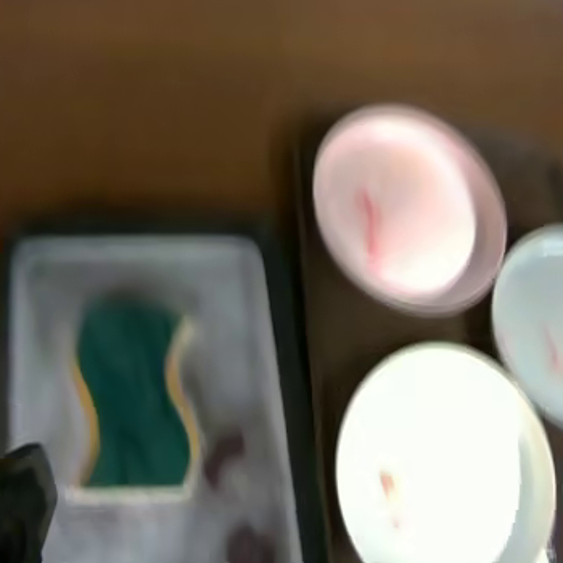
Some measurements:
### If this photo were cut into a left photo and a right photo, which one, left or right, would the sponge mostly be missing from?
Right.

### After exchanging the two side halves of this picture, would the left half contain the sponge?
No.

